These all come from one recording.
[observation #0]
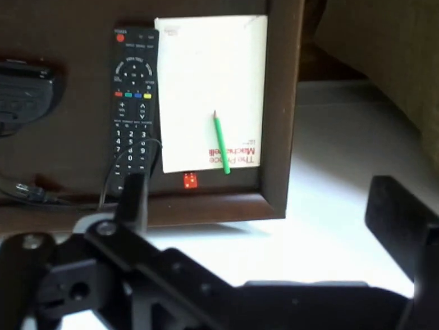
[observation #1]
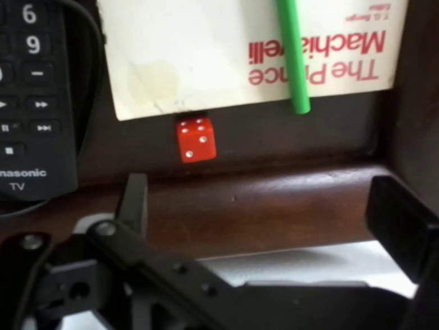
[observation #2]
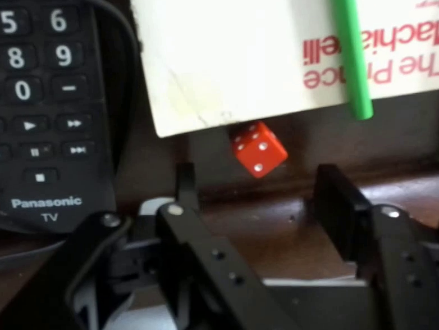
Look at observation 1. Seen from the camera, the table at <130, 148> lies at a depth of 20 centimetres.
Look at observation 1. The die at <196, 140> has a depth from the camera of 19 centimetres.
